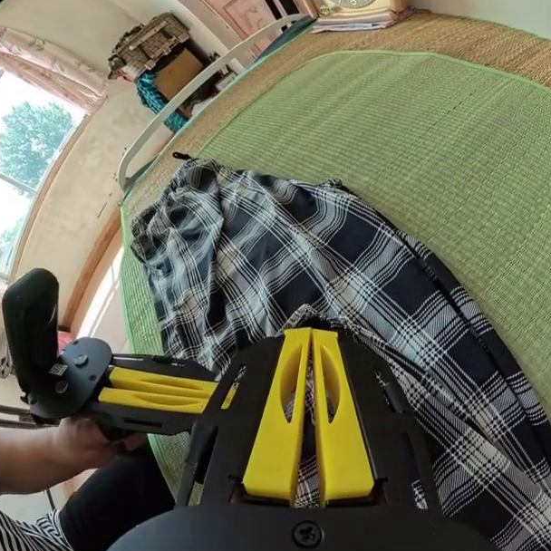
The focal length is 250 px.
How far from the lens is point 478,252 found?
15.7 centimetres

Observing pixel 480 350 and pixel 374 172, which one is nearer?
pixel 480 350

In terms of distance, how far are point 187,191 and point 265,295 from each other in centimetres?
26.8

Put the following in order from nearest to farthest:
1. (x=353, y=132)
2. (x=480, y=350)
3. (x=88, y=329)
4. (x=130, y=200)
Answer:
(x=480, y=350) → (x=353, y=132) → (x=130, y=200) → (x=88, y=329)

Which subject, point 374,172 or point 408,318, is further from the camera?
point 374,172

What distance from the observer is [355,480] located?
48 millimetres

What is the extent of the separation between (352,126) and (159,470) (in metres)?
0.483

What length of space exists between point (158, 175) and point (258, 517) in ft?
2.400

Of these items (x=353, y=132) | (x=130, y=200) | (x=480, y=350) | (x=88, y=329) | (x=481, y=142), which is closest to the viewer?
(x=480, y=350)

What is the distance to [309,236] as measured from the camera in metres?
0.244

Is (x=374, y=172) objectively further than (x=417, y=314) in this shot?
Yes

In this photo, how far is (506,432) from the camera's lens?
0.090 metres

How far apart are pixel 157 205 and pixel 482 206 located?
1.564 ft

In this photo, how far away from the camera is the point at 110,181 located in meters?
2.290

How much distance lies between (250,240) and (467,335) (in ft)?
0.758

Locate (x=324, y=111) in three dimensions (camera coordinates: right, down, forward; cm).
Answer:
(6.4, -25.2, 34.7)

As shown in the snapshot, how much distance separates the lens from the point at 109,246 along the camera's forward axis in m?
2.608

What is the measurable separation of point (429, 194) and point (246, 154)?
29.9cm

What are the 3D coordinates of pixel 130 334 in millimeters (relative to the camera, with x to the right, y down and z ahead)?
(-238, 84, 375)

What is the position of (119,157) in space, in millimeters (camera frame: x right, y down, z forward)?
(-1536, -1233, 2203)

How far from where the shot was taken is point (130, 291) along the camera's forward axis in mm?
430

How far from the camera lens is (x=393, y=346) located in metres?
0.158

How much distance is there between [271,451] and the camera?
0.058 m
